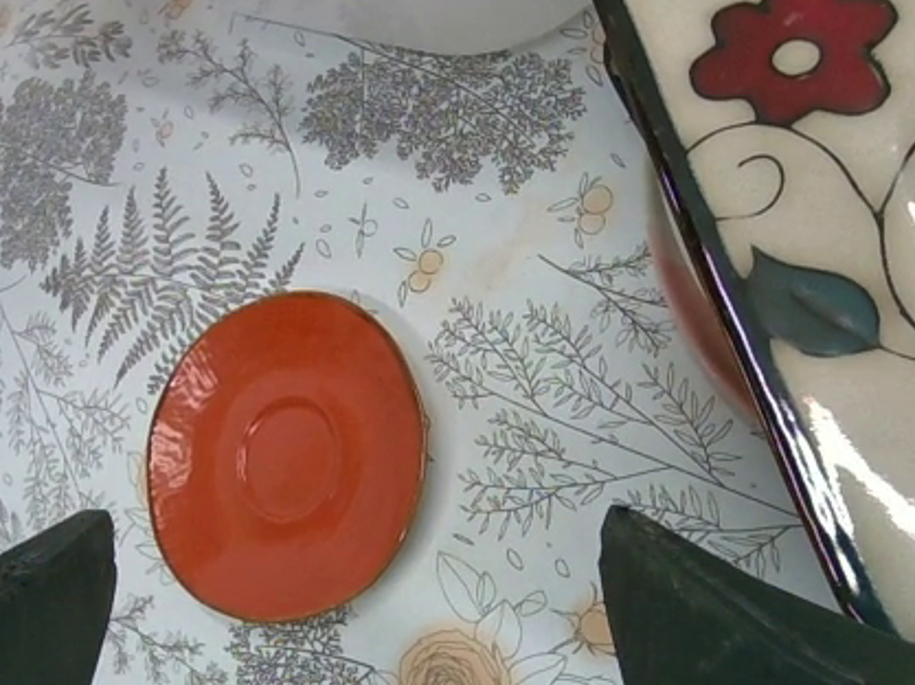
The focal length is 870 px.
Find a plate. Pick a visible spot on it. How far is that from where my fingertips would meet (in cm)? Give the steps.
Where the fingertips would meet: at (356, 531), depth ~ 14.9 cm
Plate: at (288, 448), depth ~ 31.1 cm
Forward = object depth - fingertip depth = 31.1 - 14.9 = 16.2 cm
Right of the fingertips ~ -2.6 cm
Down from the fingertips ~ -0.9 cm
Straight-line distance = sqrt(forward**2 + right**2 + down**2) = sqrt(16.2**2 + (-2.6)**2 + (-0.9)**2) = 16.4 cm
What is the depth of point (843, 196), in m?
0.171
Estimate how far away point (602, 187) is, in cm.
27.7
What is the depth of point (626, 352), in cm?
26.3
